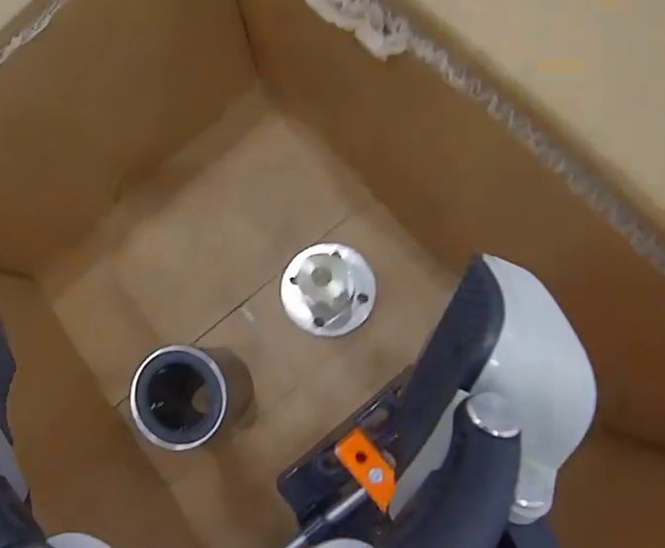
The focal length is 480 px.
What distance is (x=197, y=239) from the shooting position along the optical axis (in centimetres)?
31.0

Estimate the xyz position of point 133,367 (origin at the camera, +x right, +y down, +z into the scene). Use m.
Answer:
(-0.130, 0.069, 0.303)

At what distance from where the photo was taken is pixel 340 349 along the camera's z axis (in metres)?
0.30

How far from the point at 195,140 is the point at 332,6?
17.0 cm

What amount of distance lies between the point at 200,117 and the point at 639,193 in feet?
0.79

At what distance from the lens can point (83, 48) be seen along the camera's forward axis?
0.639ft

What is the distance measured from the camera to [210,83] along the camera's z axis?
0.28m

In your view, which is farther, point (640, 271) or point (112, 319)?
point (112, 319)

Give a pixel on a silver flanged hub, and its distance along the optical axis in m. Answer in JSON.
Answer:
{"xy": [328, 293], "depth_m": 0.297}

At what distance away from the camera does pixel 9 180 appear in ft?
0.72

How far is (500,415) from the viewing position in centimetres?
8.1

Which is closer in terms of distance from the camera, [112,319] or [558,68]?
[558,68]

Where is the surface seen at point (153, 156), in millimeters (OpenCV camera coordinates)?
(-118, -72, 301)

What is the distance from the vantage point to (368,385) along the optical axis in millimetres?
298

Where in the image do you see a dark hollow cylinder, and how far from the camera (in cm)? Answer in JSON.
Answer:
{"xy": [184, 401], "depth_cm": 25.4}

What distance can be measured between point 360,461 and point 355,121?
166 mm

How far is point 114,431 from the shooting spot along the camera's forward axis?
11.01 inches

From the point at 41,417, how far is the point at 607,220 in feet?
0.84
